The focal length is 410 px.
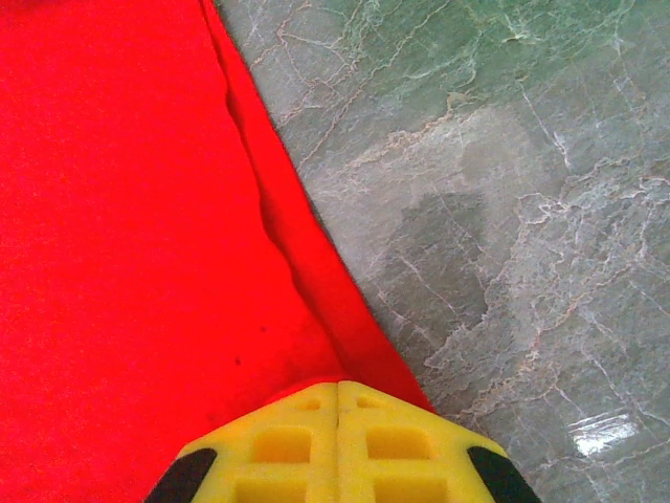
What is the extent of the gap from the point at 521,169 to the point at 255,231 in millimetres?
97

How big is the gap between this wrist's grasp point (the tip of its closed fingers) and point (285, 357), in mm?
67

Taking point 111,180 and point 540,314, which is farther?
point 111,180

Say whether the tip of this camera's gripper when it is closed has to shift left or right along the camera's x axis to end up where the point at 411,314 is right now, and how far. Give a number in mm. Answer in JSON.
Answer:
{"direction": "right", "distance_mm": 26}

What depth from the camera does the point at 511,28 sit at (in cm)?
13.3

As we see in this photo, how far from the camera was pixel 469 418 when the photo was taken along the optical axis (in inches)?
5.66

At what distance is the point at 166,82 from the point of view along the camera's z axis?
0.161 meters

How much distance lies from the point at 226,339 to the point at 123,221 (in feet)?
0.218

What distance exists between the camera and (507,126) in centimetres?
13.5

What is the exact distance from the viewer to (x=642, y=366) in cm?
13.0

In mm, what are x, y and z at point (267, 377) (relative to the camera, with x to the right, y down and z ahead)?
(-28, 50, 158)

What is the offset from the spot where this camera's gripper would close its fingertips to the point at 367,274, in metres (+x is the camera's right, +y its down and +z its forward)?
(0.010, -0.026, 0.056)

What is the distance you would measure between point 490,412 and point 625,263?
0.217ft

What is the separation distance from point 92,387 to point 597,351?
19.8cm

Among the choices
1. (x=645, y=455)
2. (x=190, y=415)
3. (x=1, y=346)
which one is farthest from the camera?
(x=1, y=346)

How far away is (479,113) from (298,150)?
6.5 centimetres

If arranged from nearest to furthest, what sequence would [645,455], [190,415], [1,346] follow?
[645,455] → [190,415] → [1,346]

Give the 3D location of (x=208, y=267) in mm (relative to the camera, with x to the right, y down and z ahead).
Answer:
(-52, 8, 162)

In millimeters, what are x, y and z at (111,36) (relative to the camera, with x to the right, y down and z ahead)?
(-93, -86, 165)

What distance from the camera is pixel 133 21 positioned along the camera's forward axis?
0.533ft

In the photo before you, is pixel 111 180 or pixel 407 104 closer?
pixel 407 104

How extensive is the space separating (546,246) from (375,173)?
63mm

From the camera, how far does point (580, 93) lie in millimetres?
129

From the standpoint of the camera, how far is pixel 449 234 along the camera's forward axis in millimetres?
142

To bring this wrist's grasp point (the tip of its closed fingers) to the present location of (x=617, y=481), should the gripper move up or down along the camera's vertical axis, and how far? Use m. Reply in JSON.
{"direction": "down", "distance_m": 0.042}

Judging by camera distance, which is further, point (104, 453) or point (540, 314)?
point (104, 453)

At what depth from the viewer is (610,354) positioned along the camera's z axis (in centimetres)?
13.2
